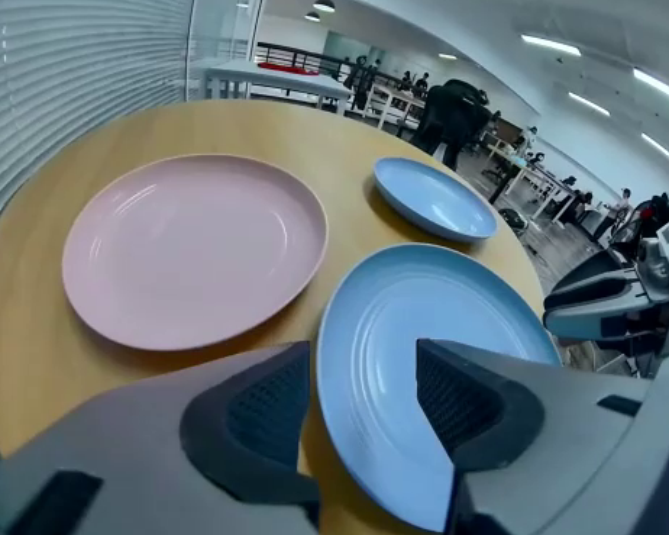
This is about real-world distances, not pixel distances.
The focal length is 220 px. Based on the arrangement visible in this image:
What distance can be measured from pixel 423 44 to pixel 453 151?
16.099 ft

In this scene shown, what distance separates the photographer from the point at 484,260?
0.30 m

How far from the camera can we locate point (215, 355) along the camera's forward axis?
6.06 inches

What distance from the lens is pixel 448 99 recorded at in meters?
1.11

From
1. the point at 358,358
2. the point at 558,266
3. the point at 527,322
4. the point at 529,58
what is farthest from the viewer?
the point at 529,58

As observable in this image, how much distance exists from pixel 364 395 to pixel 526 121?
853.0cm

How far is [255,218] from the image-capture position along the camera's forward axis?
0.26m

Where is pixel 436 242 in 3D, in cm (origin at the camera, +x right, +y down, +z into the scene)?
(15.3, -3.5, 30.7)

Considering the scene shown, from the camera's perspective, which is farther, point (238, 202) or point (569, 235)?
point (569, 235)

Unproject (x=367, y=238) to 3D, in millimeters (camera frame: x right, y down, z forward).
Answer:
(42, -37, 281)

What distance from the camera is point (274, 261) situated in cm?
22.1

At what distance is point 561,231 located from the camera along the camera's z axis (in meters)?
3.04

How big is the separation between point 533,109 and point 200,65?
815.1 centimetres

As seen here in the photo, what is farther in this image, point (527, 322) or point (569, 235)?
point (569, 235)

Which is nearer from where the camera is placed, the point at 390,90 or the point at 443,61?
the point at 390,90

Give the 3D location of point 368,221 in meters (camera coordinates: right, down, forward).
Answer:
(0.048, -0.066, 0.308)

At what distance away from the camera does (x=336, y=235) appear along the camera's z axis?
0.891ft

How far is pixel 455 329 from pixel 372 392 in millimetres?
113

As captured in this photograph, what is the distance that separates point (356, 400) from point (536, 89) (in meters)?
8.05

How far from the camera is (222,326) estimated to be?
16.3 cm

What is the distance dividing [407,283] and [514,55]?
696.0 cm

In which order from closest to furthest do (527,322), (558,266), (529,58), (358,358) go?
(358,358) < (527,322) < (558,266) < (529,58)

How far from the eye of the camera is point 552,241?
252.1 cm
